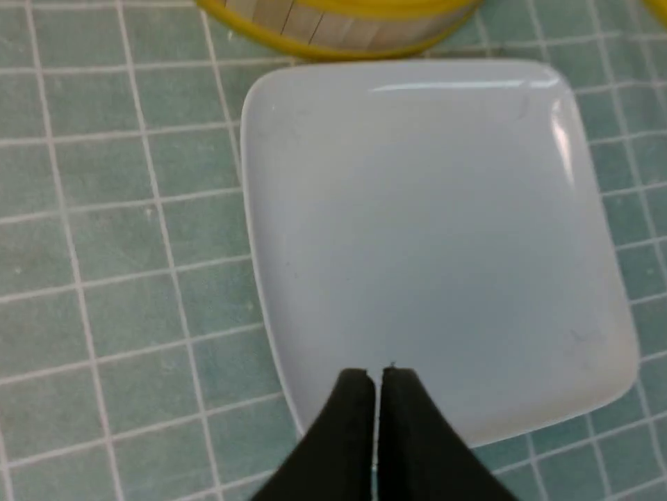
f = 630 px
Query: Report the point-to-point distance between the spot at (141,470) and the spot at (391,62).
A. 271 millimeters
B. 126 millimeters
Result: A
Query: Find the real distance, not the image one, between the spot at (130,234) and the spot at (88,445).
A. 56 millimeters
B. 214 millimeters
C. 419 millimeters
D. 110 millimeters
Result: D
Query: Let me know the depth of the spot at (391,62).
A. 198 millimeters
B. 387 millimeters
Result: B
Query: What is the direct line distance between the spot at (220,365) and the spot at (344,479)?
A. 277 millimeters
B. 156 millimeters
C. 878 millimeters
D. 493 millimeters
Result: A
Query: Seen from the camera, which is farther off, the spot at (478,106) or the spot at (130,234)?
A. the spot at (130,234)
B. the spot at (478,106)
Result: B
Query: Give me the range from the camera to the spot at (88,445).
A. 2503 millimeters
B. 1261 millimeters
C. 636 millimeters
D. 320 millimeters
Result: D
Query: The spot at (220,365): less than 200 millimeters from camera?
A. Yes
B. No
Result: B
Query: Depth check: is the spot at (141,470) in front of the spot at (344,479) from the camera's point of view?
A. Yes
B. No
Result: B
